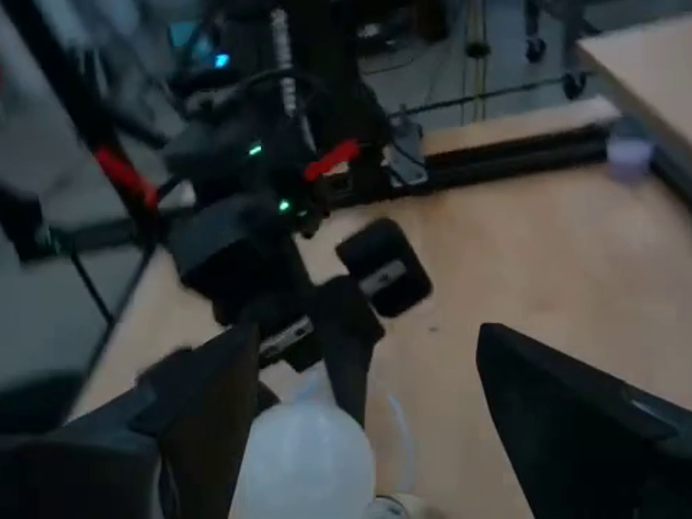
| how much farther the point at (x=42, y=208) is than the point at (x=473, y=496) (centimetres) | 40.5 |
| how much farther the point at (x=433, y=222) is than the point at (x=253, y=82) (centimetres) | 26.6 |
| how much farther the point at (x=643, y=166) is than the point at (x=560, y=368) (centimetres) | 52.5 |
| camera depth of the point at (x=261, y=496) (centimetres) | 18.7 |
